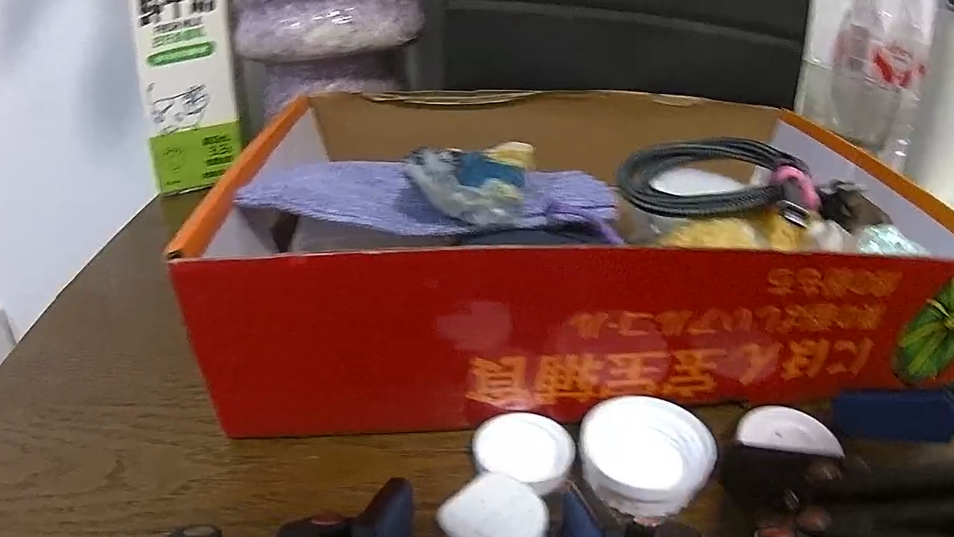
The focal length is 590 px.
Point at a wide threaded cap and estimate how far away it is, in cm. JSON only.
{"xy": [647, 450], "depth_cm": 17.1}
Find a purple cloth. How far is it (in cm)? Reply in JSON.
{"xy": [369, 199], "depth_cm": 21.9}
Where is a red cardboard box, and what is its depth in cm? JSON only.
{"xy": [356, 326], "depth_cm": 16.5}
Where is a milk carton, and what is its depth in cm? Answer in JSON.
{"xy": [187, 45], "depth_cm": 33.3}
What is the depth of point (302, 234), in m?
0.208
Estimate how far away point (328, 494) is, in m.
0.176
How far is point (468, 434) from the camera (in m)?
0.198
